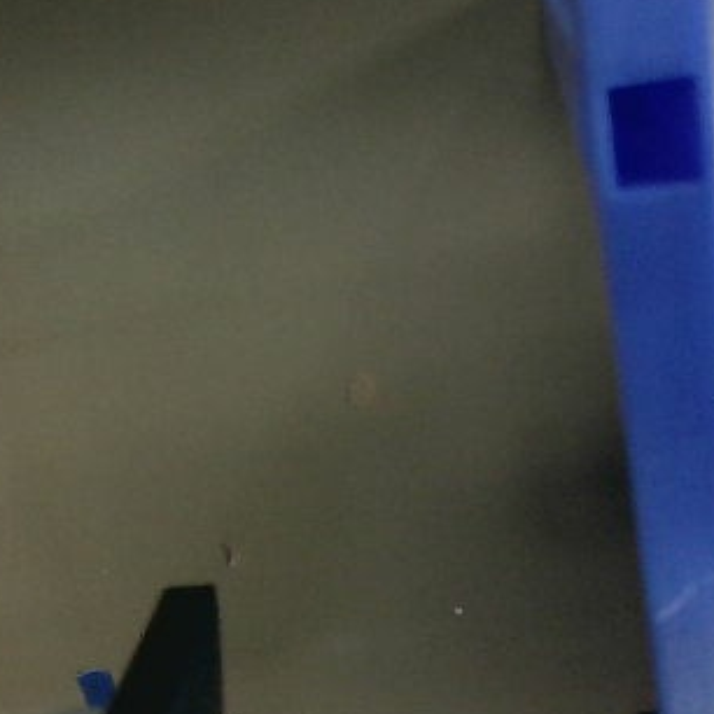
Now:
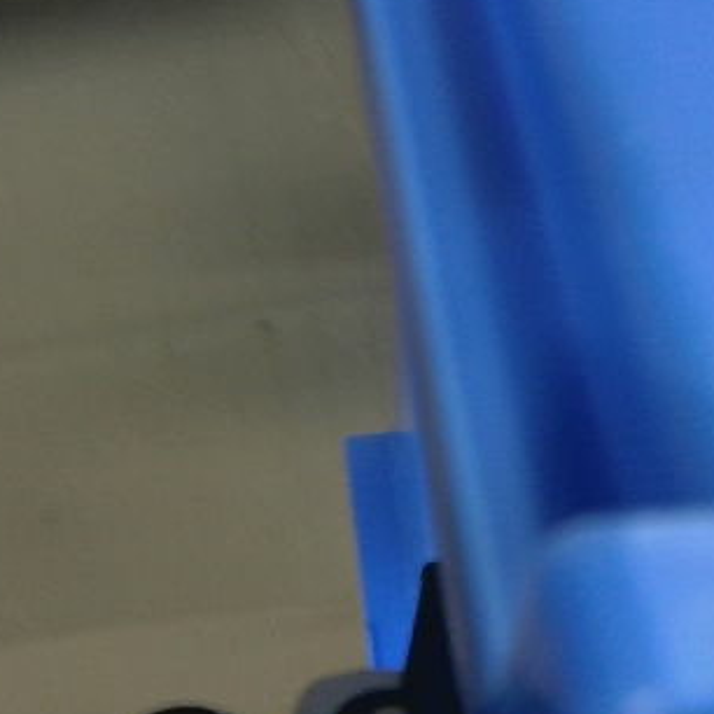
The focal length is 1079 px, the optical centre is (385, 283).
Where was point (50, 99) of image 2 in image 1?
out of view
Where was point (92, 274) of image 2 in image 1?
out of view
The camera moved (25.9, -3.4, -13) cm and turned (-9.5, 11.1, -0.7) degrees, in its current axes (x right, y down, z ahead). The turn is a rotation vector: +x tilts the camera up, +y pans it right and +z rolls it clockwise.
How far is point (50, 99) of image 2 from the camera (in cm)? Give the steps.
Match in image 1: out of view, so can't triangulate
Depth ≈ 36.1 cm
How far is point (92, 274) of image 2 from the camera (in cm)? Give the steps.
Match in image 1: out of view, so can't triangulate
Depth ≈ 39.2 cm
